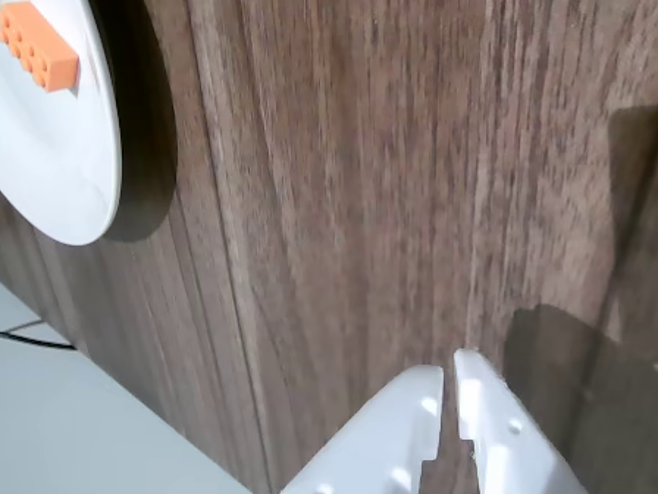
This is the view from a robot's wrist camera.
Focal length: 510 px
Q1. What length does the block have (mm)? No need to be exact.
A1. 43

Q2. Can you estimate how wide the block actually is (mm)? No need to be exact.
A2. 19

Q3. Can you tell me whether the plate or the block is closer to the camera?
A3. block

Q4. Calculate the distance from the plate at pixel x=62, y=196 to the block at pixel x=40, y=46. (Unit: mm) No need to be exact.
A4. 78

